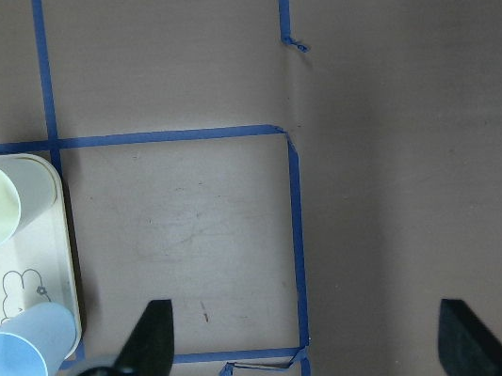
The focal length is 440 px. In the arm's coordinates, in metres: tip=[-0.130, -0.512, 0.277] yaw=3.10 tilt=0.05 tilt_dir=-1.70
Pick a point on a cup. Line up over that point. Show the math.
Cup: at (13, 185)
Spot straight below the gripper: (290, 189)
Offset right in the image ~ -0.233 m
Offset up in the image ~ 0.021 m
Image right, in the arm's axes = (cos(yaw), sin(yaw)) = (cos(3.10), sin(3.10)) = (-0.999, 0.042)
Image up, in the arm's axes = (-sin(yaw), cos(yaw)) = (-0.042, -0.999)
Move = offset right * image right + offset up * image up = -0.233 * (-0.999, 0.042) + 0.021 * (-0.042, -0.999) = (0.232, -0.031) m
Target = tip + move = (-0.130, -0.512) + (0.232, -0.031) = (0.102, -0.543) m
Length of the move = sqrt(0.232**2 + (-0.031)**2) = 0.234 m
Lined up before the move (within 0.02 m)? 0.234 >= 0.02, so no
